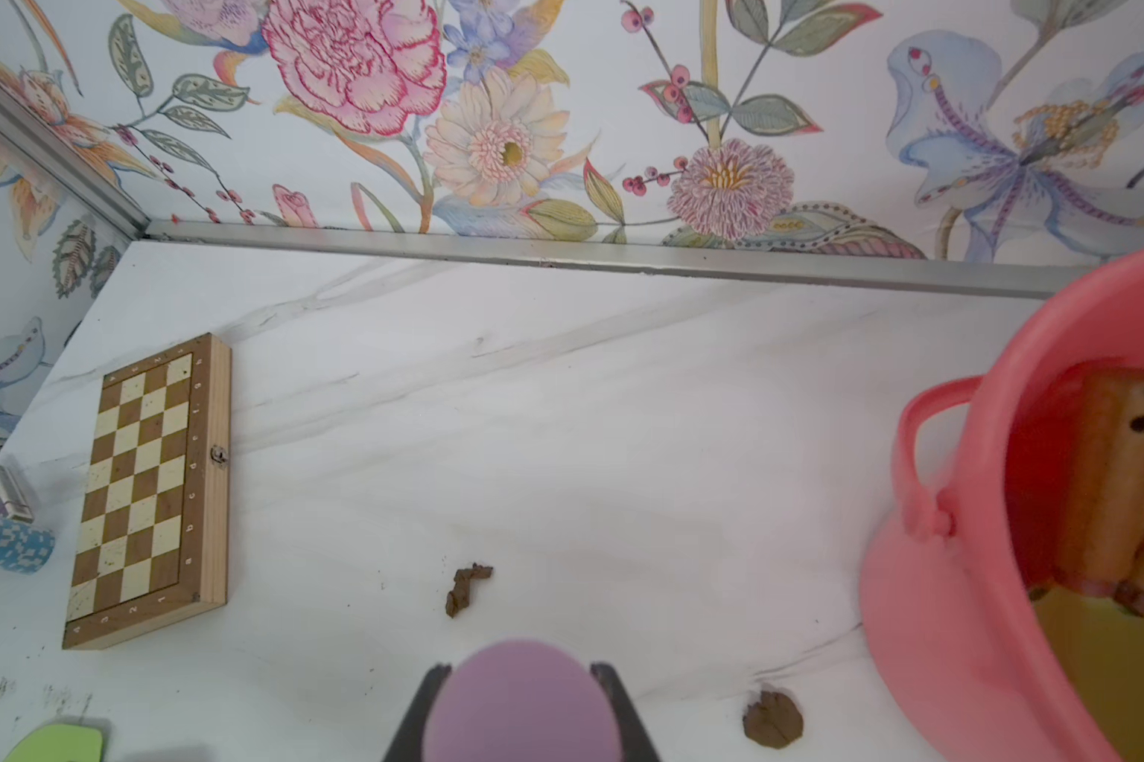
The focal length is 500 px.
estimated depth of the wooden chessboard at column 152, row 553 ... 398 millimeters
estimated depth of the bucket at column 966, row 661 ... 194 millimeters
